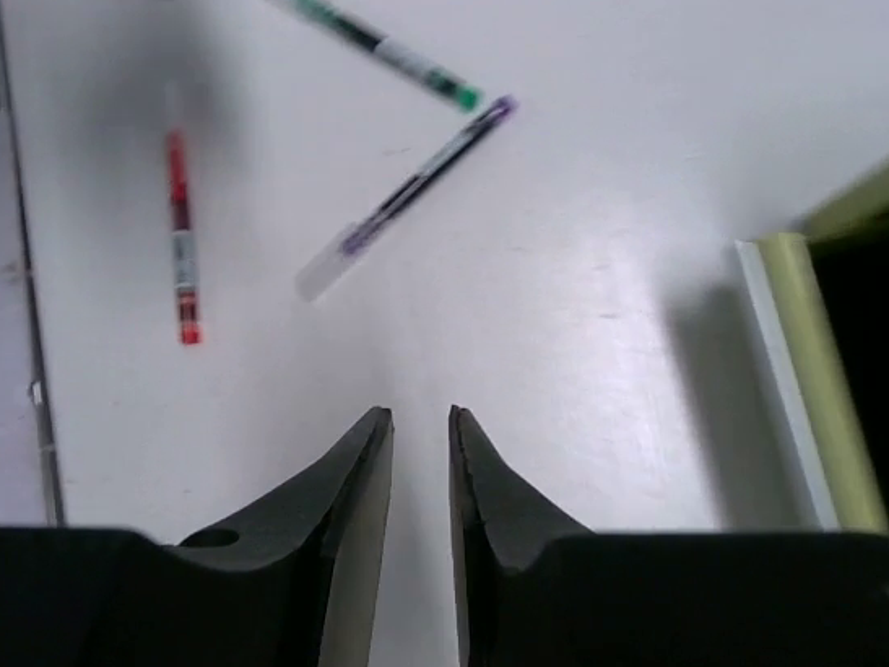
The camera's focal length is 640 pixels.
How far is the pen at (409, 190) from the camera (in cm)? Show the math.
True size ≈ 14.6 cm
Edge pixels: (301, 291), (510, 98)
Size in the image = √((510 − 301)² + (291 − 98)²) = 284 px
Depth = focal length × true size ÷ size in the image = 640 × 14.6 ÷ 284 = 32.9 cm
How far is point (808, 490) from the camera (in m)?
0.223
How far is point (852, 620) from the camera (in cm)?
3.1
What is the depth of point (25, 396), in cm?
33.3
